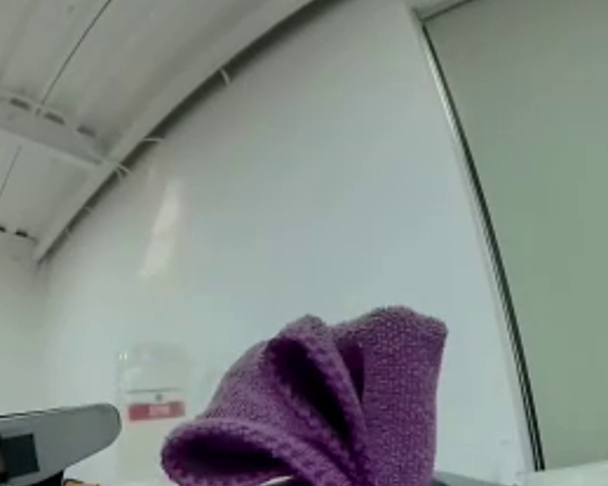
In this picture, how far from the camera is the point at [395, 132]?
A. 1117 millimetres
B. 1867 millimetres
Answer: A
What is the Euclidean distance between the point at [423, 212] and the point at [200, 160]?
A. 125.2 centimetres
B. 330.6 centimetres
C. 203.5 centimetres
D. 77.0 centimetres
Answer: A
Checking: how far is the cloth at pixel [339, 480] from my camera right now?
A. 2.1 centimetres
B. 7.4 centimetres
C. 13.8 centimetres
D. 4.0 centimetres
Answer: B
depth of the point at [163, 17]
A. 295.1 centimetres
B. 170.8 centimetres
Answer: B
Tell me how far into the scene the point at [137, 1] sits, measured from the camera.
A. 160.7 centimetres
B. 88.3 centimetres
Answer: A
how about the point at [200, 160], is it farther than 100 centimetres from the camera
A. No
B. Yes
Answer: B
